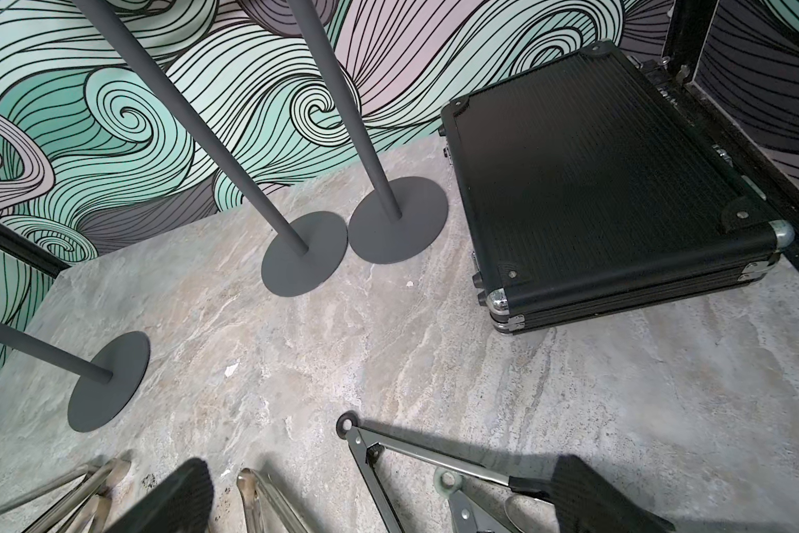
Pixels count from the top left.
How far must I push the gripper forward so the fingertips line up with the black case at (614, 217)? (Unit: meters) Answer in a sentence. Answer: The forward offset of the black case at (614, 217) from the gripper's fingertips along the gripper's axis is 0.225 meters.
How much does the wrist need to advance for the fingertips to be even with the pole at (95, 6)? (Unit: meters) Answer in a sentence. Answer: Depth-wise, along the approach, the pole at (95, 6) lies in front of the fingers by 0.265 meters.
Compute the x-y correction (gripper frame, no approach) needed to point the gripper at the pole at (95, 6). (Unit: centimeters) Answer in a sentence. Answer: To line the gripper up with the pole at (95, 6) in its own frame, it should move 22.0 centimeters left and 14.3 centimeters up.
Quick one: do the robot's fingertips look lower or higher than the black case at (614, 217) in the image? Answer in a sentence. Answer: In the image, the robot's fingertips appear lower than the black case at (614, 217).
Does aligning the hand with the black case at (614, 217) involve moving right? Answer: Yes
